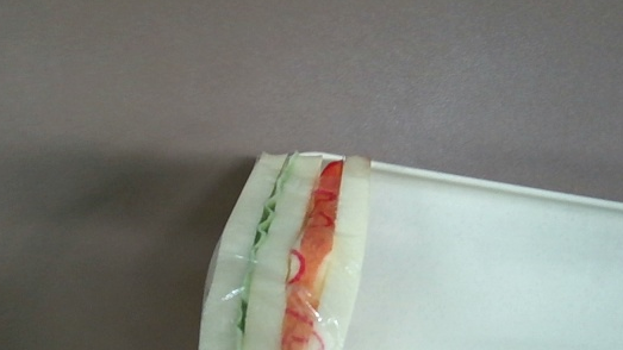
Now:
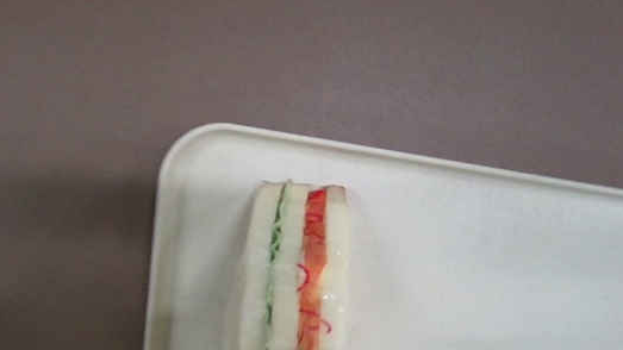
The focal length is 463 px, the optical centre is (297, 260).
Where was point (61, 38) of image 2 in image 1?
[131, 56]
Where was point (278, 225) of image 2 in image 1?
moved
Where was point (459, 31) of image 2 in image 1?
[585, 42]
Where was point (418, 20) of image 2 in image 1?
[538, 30]
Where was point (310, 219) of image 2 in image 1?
moved
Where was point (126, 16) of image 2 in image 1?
[204, 29]
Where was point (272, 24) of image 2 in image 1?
[368, 37]
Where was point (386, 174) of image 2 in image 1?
[490, 206]
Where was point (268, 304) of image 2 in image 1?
moved
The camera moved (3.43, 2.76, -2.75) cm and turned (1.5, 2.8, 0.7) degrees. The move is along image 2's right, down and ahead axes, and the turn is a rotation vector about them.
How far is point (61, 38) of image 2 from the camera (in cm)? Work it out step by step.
Match in image 1: (131, 56)
Lens distortion: small
Corrected for the turn = (131, 56) rotated by (-1.5, -2.8, -0.7) degrees = (105, 69)
Disparity in x = 105 - 61 = 44 px
Pixels from centre = 105 - 297 = -192 px
Depth = (focal length × move right - pixels from centre × move ahead) / disparity = (463 × 3.43 - (-192) × (-2.75)) / 44 = (1588.09 - 528) / 44 = 1060.09 / 44 = 24.1 cm
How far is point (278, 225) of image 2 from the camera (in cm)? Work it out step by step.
Match in image 1: it moved, so can't triangulate
Depth ≈ 22.0 cm
